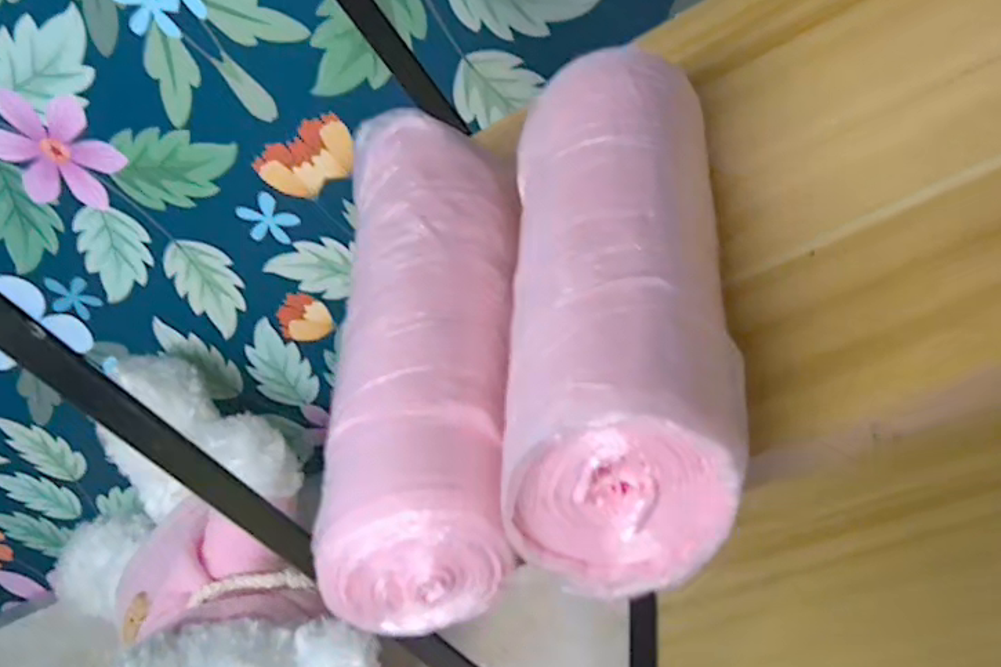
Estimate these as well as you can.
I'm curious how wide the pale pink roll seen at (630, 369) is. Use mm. The width of the pale pink roll seen at (630, 369) is 44 millimetres.
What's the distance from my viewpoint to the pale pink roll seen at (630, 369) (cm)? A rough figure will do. Seen from the camera, the pale pink roll seen at (630, 369) lies at a depth of 18 centimetres.
